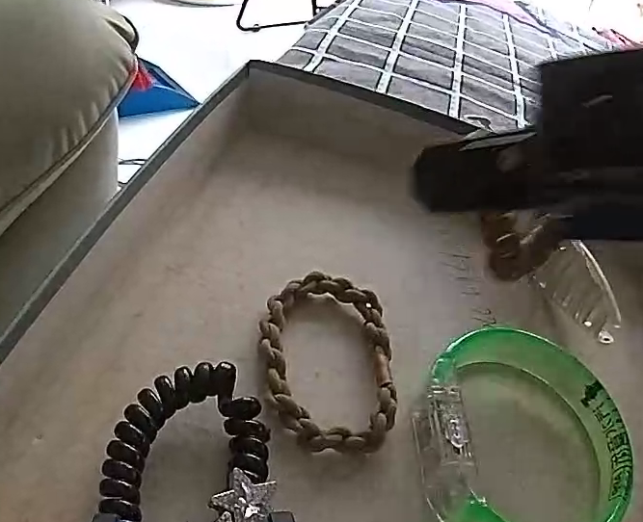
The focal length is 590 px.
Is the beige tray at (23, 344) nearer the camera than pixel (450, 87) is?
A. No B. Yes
B. Yes

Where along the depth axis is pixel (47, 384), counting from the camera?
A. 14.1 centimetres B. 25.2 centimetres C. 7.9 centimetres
A. 14.1 centimetres

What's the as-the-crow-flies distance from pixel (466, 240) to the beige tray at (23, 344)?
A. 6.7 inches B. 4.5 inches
A. 6.7 inches

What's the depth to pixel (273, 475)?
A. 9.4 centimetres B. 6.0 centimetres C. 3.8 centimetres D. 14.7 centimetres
D. 14.7 centimetres

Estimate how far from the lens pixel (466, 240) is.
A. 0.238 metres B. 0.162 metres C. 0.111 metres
A. 0.238 metres

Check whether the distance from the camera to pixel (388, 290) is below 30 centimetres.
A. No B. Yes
B. Yes

